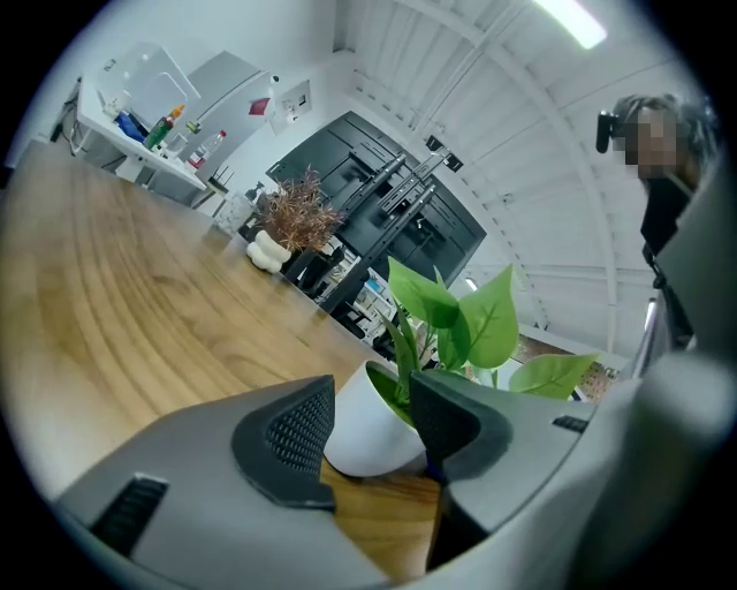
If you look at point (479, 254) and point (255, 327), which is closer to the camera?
point (255, 327)

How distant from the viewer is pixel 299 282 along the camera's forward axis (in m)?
1.78

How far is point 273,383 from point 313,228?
1.243 ft

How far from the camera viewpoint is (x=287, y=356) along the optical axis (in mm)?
218

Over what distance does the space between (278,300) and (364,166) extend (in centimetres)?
81.0

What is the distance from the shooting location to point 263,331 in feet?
0.72

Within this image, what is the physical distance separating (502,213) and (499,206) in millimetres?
123

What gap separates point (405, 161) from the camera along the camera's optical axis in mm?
867

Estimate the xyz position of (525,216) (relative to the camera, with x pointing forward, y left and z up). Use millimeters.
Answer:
(1748, -2048, 1024)

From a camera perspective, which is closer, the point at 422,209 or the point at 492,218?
the point at 422,209

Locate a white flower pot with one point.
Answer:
(366,440)

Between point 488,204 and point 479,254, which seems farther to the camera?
point 479,254

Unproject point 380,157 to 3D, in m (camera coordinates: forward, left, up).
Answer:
(0.765, -0.050, 0.701)

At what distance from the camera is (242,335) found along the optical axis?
17.9cm

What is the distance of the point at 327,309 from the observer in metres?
0.75

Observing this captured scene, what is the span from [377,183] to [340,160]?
31.4cm

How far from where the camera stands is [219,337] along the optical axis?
0.482ft

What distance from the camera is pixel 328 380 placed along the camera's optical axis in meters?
0.09
